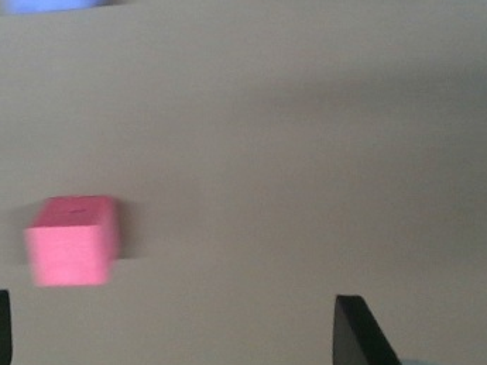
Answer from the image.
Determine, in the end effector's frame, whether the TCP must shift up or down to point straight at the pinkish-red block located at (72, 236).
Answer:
Down.
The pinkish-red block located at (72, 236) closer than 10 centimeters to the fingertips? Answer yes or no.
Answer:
No.
